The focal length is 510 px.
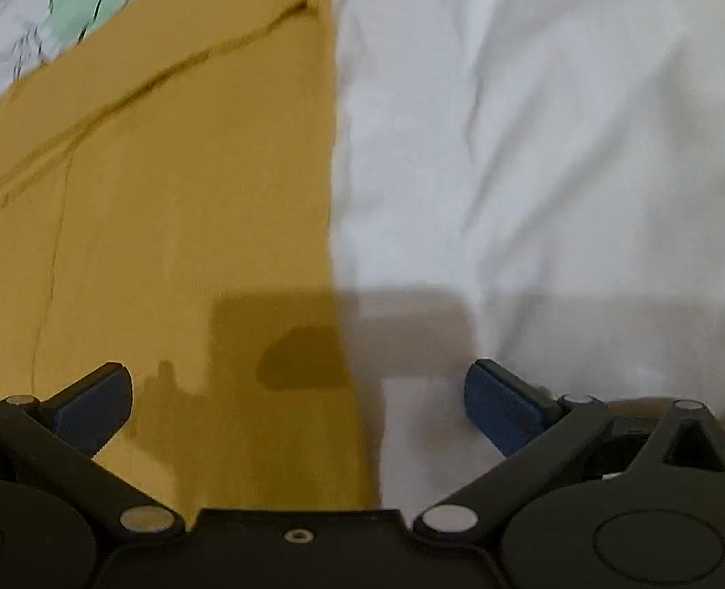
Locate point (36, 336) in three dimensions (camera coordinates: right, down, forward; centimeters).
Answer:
(-17.8, 2.7, 24.2)

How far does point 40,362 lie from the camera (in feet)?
0.763

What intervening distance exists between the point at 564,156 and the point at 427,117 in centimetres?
5.4

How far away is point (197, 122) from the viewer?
228 millimetres

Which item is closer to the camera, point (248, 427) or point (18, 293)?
point (248, 427)

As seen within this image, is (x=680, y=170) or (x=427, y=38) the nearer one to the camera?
(x=680, y=170)

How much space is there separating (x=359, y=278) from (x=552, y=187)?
0.221ft

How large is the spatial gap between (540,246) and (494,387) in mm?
53

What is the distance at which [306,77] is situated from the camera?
20.4 centimetres

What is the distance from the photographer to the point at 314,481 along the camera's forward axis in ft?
0.487

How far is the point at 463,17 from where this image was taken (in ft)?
0.604

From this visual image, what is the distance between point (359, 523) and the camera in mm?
61

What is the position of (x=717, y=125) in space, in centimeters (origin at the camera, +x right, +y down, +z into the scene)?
(11.2, -4.8, 12.5)

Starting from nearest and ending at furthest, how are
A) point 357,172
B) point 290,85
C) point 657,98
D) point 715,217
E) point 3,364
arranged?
point 715,217
point 657,98
point 357,172
point 290,85
point 3,364

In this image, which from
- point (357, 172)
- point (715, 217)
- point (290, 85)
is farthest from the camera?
point (290, 85)

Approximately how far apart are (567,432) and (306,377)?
9.4 cm

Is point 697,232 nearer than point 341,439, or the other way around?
point 697,232

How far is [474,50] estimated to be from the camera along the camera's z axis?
177 millimetres

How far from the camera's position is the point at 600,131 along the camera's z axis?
0.477ft

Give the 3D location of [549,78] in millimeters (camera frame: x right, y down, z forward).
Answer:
(66, -73, 158)

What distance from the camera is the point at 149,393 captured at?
187mm

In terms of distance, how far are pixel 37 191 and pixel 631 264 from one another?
13.53 inches

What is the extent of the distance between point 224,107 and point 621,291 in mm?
186
